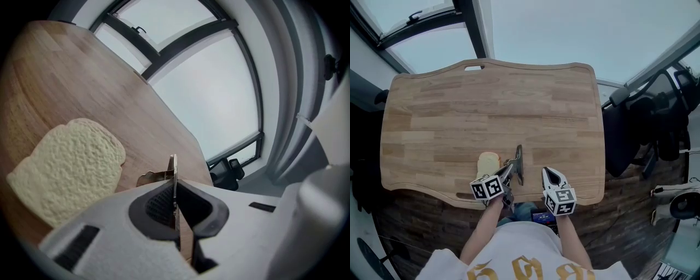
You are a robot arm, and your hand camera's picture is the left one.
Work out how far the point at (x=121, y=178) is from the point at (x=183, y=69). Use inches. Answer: about 37.3 in
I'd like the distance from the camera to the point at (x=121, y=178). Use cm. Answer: about 10.6 cm
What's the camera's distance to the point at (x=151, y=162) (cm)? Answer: about 17.6 cm
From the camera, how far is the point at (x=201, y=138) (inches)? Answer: about 47.6 in
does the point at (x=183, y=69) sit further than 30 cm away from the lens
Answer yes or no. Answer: yes
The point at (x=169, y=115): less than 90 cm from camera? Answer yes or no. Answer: yes
